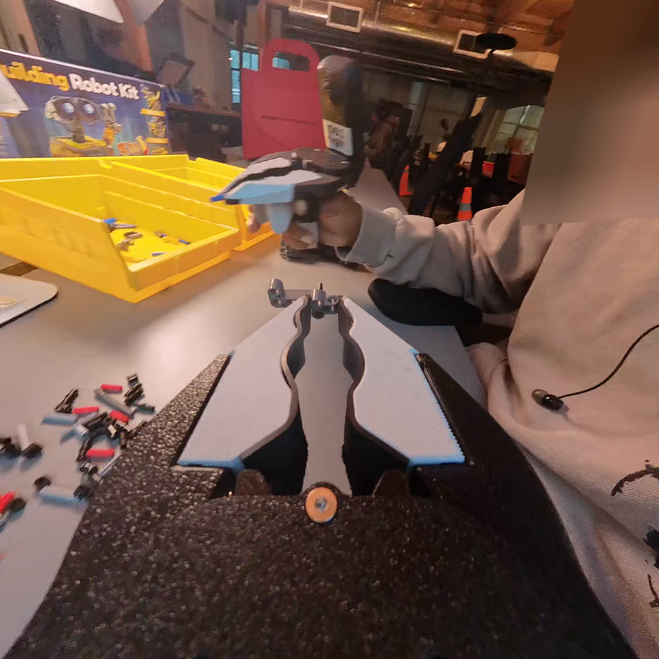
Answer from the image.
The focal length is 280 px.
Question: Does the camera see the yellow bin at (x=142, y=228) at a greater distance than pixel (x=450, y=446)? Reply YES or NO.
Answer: YES

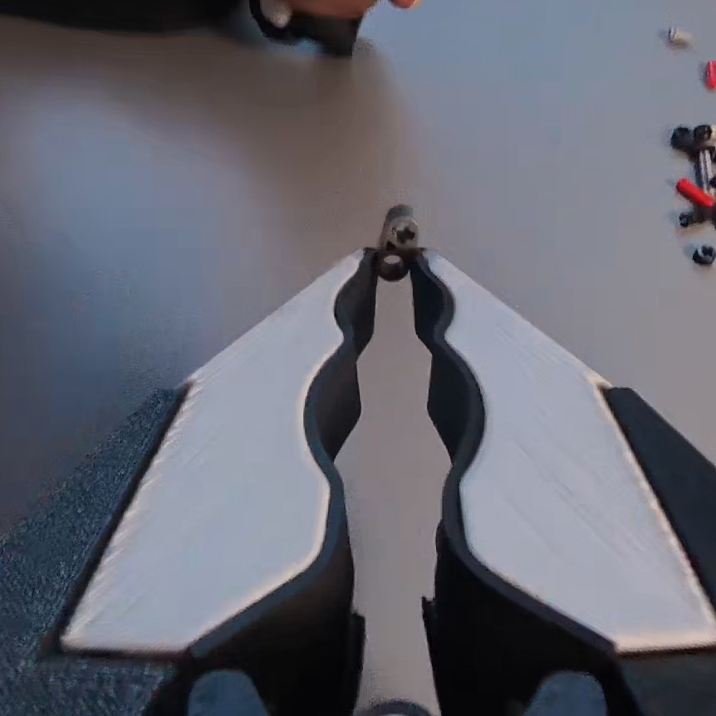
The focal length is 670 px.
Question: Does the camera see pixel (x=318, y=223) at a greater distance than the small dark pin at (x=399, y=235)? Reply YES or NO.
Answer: YES

